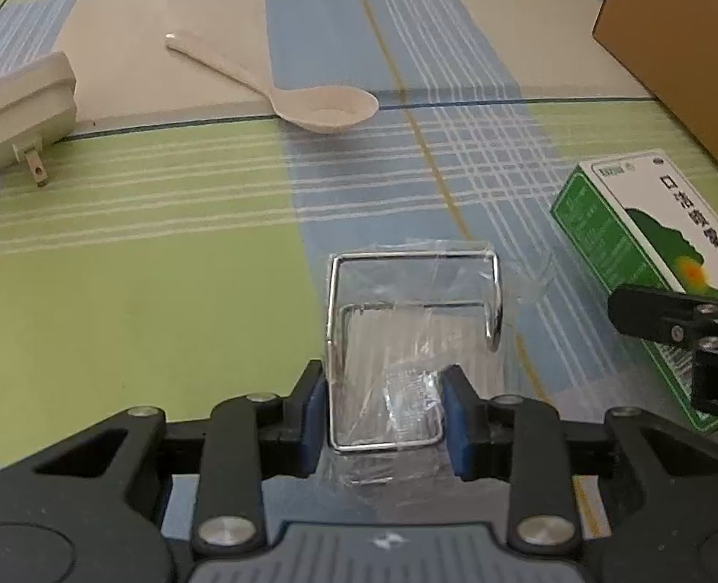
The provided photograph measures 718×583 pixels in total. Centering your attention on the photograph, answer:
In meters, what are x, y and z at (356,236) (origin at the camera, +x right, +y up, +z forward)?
(-0.001, 0.023, 0.226)

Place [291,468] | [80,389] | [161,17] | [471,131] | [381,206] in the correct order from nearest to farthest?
[291,468], [80,389], [381,206], [471,131], [161,17]

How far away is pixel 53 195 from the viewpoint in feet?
0.73

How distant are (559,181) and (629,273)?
89mm

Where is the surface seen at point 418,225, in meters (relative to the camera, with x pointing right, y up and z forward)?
(0.025, 0.029, 0.233)

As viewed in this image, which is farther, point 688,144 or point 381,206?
point 688,144

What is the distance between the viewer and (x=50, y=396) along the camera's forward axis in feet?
0.56

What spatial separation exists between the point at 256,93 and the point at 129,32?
112 mm

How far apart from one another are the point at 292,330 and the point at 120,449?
0.386ft

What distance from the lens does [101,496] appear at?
6.6 cm

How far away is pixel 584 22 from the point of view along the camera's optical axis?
1.200 feet

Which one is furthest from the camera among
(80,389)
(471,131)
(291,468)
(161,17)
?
(161,17)

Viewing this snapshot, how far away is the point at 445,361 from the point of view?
0.502 feet

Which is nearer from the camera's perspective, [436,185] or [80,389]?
[80,389]

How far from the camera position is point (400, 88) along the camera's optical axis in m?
0.28

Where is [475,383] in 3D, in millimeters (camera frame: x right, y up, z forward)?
(33, -26, 151)

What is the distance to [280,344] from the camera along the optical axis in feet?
0.64

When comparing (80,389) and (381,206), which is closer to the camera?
(80,389)

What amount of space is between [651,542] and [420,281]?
117mm

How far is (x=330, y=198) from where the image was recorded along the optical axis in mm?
237

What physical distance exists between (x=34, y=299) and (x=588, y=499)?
0.713ft

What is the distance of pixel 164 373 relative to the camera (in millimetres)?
182

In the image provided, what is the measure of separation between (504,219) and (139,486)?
20.1cm
